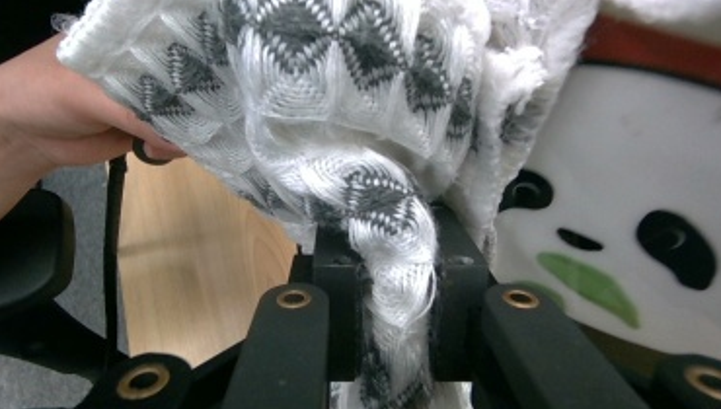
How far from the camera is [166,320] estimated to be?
0.343 m

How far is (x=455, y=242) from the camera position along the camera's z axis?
0.083 meters

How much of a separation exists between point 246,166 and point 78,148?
18.0cm

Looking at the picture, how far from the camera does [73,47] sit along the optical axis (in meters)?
0.074

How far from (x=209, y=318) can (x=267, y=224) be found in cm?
9.0

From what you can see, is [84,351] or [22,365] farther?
[22,365]

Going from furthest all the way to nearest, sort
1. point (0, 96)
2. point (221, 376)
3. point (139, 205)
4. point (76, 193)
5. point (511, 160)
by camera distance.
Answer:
point (76, 193) > point (139, 205) > point (0, 96) > point (511, 160) > point (221, 376)

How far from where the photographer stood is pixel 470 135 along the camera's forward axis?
0.085m

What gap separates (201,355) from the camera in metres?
0.327

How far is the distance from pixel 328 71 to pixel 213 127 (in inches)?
1.14

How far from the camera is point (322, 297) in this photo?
0.233 ft

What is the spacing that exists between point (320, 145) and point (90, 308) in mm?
1163

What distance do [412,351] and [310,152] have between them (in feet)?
0.138

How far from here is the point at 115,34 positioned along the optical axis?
0.073m

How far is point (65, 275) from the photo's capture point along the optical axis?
27.4cm

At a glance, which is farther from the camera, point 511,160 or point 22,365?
point 22,365

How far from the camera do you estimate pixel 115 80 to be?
3.09 inches

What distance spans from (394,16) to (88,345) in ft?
1.581

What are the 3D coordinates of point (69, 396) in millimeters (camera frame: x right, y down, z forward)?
(-651, 429, 913)

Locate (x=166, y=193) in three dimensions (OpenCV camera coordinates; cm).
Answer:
(-18.5, -1.0, 39.8)

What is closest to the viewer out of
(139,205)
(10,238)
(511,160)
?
(511,160)

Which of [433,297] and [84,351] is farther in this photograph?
[84,351]

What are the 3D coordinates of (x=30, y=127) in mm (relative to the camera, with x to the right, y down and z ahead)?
(-162, -38, 202)
